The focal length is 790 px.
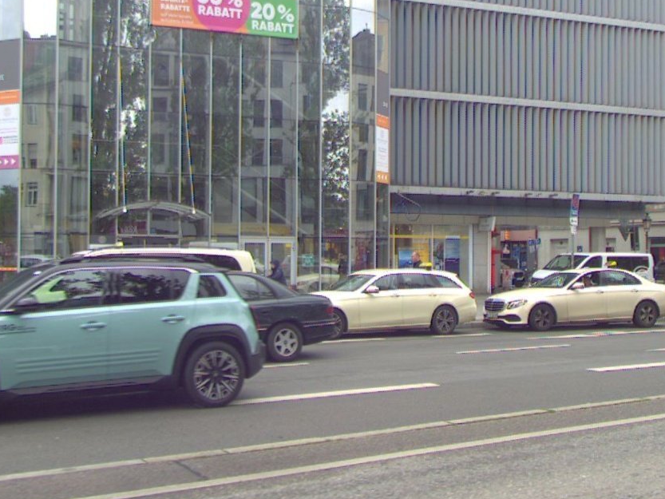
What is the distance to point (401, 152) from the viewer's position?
113 ft

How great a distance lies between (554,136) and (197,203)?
20.1 m

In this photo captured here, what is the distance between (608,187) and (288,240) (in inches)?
732

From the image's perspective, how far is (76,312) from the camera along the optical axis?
764 cm

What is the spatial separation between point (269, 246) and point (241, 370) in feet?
64.4

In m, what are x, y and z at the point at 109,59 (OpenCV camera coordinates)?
(-7.54, -6.14, 26.05)

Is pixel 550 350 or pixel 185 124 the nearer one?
pixel 550 350

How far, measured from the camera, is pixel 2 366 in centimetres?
719

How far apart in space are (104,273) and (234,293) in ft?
4.62

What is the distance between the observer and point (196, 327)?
26.8 feet

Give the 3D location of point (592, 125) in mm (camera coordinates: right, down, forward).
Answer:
(12057, -5554, 37197)

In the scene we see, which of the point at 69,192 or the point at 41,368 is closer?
the point at 41,368

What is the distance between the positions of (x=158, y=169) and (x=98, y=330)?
692 inches

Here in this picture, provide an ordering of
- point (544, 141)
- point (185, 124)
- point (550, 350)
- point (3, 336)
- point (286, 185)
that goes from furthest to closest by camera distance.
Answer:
point (286, 185) → point (544, 141) → point (185, 124) → point (550, 350) → point (3, 336)

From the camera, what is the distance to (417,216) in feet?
118

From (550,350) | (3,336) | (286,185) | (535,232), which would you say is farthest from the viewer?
(286,185)

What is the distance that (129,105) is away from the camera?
30207 mm

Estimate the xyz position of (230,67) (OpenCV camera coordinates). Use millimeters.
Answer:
(-3380, -5720, 25468)

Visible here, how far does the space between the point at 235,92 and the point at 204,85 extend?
100 cm

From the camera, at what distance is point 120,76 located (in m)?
28.7

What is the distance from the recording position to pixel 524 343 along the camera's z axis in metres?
14.1

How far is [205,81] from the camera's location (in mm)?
24912

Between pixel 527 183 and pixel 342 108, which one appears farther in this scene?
pixel 527 183
